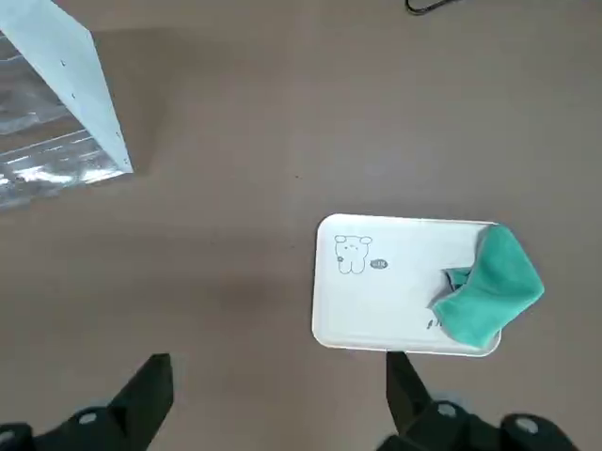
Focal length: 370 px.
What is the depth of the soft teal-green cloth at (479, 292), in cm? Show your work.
Physical span ≈ 16.7 cm
Edges: (443, 325), (524, 252)
Span in the image = √((524 − 443)² + (325 − 252)²) = 109 px
Depth = focal length × physical span ÷ span in the image = 370 × 16.7 ÷ 109 = 56.7 cm
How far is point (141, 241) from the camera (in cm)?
60.3
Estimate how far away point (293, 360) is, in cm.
60.9
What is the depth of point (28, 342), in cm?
62.0
